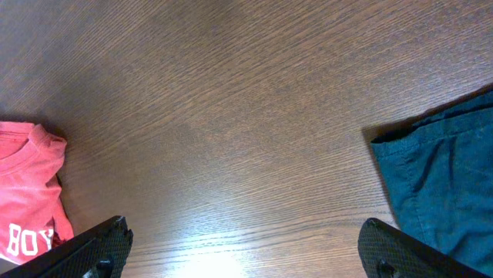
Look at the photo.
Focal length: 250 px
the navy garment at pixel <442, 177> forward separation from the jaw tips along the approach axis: 3.8 inches.
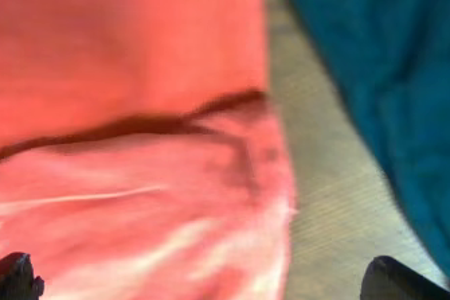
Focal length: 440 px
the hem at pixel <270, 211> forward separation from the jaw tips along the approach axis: 3.9 inches.
